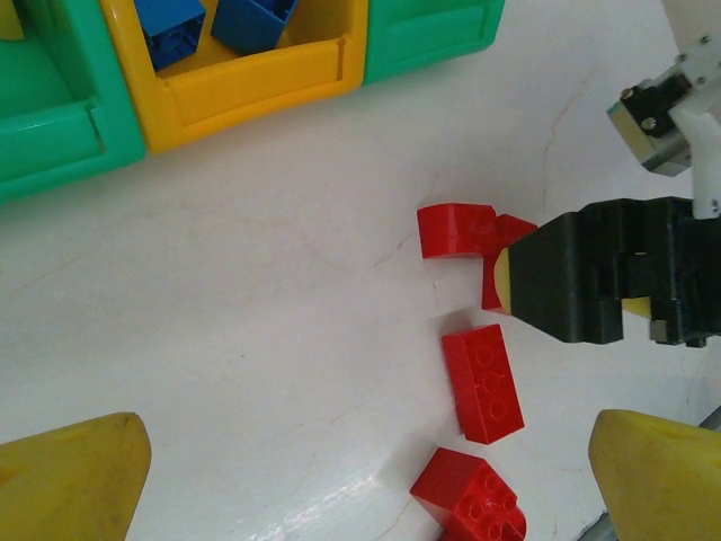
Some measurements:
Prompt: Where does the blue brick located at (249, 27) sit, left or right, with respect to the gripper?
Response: My answer: left.

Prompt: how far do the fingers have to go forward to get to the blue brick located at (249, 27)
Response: About 17.6 cm, forward only.

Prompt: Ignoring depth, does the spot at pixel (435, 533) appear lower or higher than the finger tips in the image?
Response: The spot at pixel (435, 533) is lower in the image.

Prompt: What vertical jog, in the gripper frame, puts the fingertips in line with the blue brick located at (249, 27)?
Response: Move 8.6 cm up.

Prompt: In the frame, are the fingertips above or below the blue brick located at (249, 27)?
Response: The fingertips appear below the blue brick located at (249, 27) in the frame.

